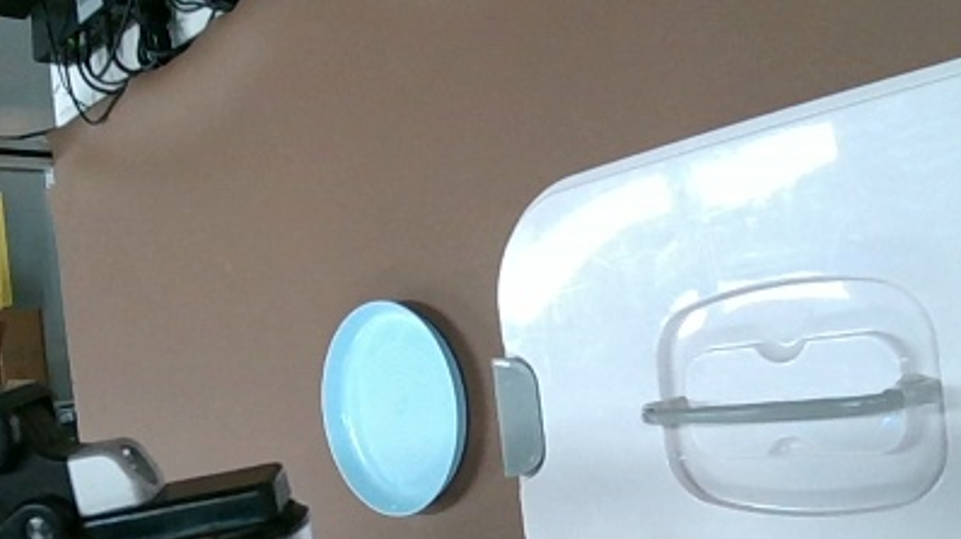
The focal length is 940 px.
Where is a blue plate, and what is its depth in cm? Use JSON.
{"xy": [394, 404], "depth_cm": 81.0}
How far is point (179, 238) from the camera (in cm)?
108.6
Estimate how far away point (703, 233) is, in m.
0.42
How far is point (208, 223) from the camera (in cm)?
103.2
